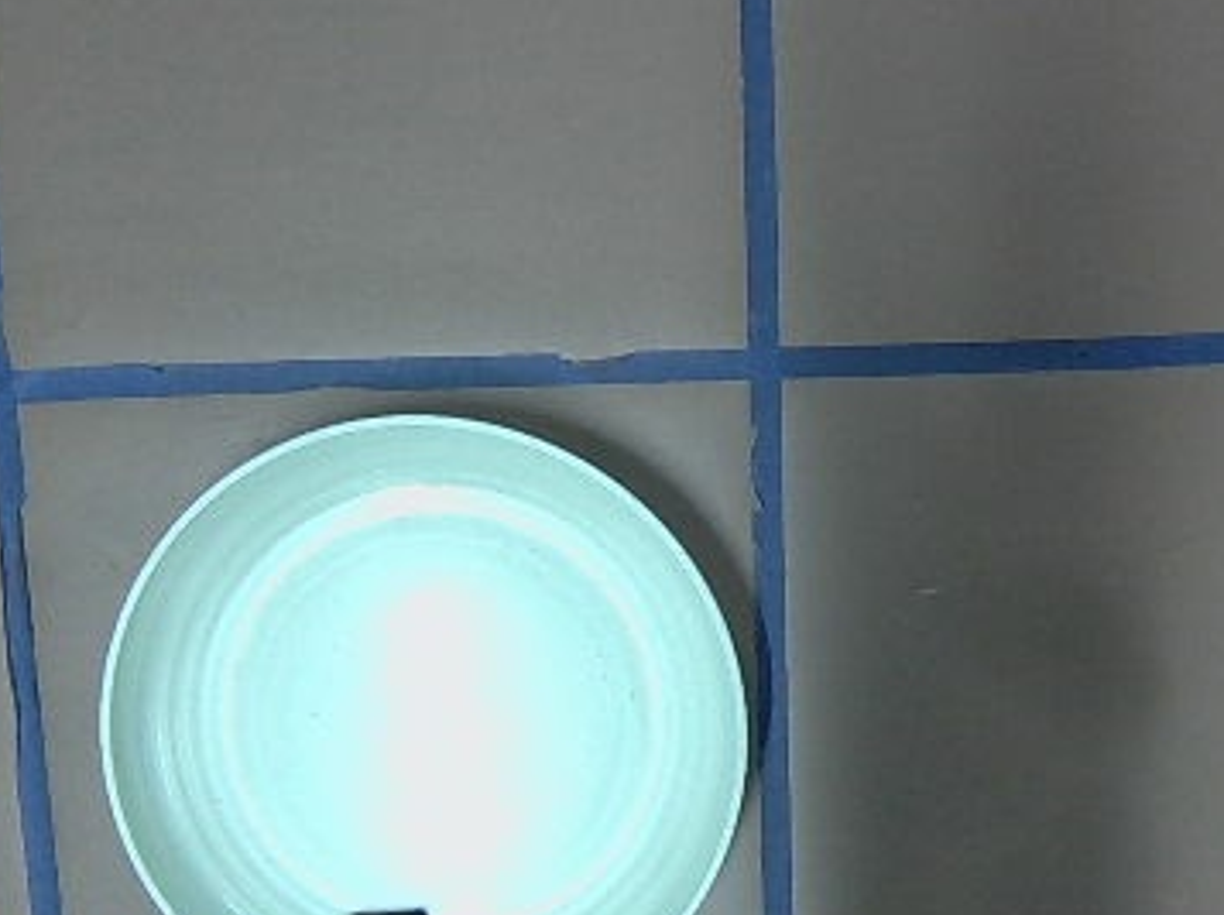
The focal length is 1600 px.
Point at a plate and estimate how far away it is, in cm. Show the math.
Pixel: (423, 669)
Endpoints: (107, 658), (741, 792)
Span in pixels = sqrt((741 - 107)^2 + (792 - 658)^2) = 648 px
True span: about 19.8 cm
Depth = focal length * true span / span in pixels = 1600 * 19.8 / 648 = 48.9 cm
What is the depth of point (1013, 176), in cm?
49.0
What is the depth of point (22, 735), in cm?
51.0
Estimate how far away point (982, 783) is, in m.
0.518
